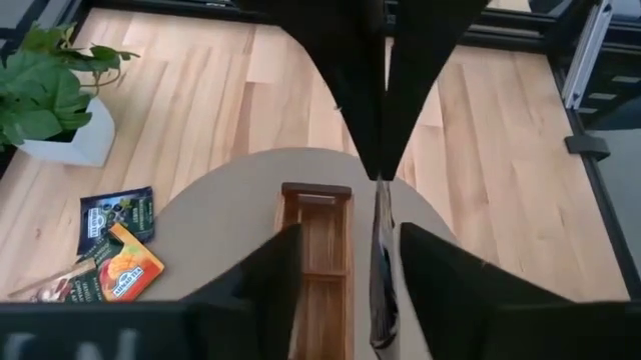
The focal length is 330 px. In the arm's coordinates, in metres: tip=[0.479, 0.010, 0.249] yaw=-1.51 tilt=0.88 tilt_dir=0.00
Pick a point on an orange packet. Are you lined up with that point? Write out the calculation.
Orange packet: pixel (131, 270)
Where the gripper would land if it went straight down: (316, 325)
Offset right in the picture ≈ -0.189 m
Offset up in the picture ≈ 0.049 m
Picture right, in the arm's axes = (cos(yaw), sin(yaw)) = (cos(-1.51), sin(-1.51)) = (0.061, -0.998)
Picture up, in the arm's axes = (-sin(yaw), cos(yaw)) = (0.998, 0.061)
Move = offset right × picture right + offset up × picture up = -0.189 × (0.061, -0.998) + 0.049 × (0.998, 0.061) = (0.037, 0.192) m
New position = tip + move = (0.479, 0.010) + (0.037, 0.192) = (0.516, 0.202) m
Distance to move = √(0.037² + 0.192²) = 0.196 m
Lined up (within 0.02 m)? 0.196 ≥ 0.02, so no
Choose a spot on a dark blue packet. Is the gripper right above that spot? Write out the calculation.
Dark blue packet: pixel (115, 214)
Where the gripper would land if it went straight down: (316, 325)
Offset right in the picture ≈ -0.222 m
Offset up in the picture ≈ 0.109 m
Picture right, in the arm's axes = (cos(yaw), sin(yaw)) = (cos(-1.51), sin(-1.51)) = (0.061, -0.998)
Picture up, in the arm's axes = (-sin(yaw), cos(yaw)) = (0.998, 0.061)
Move = offset right × picture right + offset up × picture up = -0.222 × (0.061, -0.998) + 0.109 × (0.998, 0.061) = (0.095, 0.228) m
New position = tip + move = (0.479, 0.010) + (0.095, 0.228) = (0.574, 0.238) m
Distance to move = √(0.095² + 0.228²) = 0.247 m
Lined up (within 0.02 m)? 0.247 ≥ 0.02, so no
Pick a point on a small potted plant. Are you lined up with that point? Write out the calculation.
Small potted plant: pixel (50, 91)
Where the gripper would land if it went straight down: (316, 325)
Offset right in the picture ≈ -0.237 m
Offset up in the picture ≈ 0.168 m
Picture right, in the arm's axes = (cos(yaw), sin(yaw)) = (cos(-1.51), sin(-1.51)) = (0.061, -0.998)
Picture up, in the arm's axes = (-sin(yaw), cos(yaw)) = (0.998, 0.061)
Move = offset right × picture right + offset up × picture up = -0.237 × (0.061, -0.998) + 0.168 × (0.998, 0.061) = (0.153, 0.247) m
New position = tip + move = (0.479, 0.010) + (0.153, 0.247) = (0.632, 0.257) m
Distance to move = √(0.153² + 0.247²) = 0.291 m
Lined up (within 0.02 m)? 0.291 ≥ 0.02, so no
